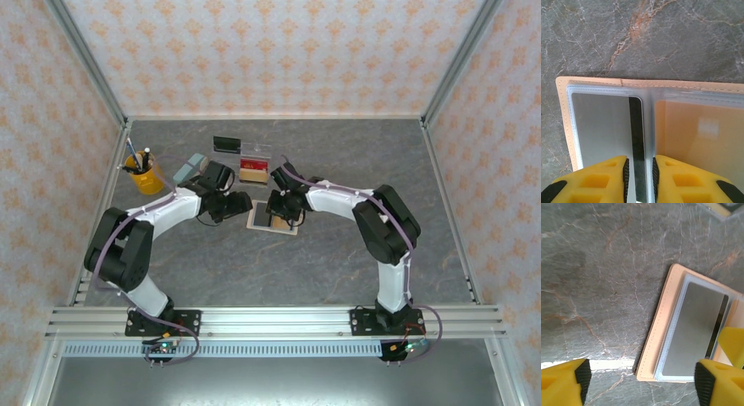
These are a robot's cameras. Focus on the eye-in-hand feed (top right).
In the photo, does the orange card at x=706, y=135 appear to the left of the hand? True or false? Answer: false
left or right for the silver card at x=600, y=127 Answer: The answer is left.
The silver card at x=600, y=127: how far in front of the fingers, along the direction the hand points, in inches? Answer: The silver card at x=600, y=127 is 0.9 inches ahead.
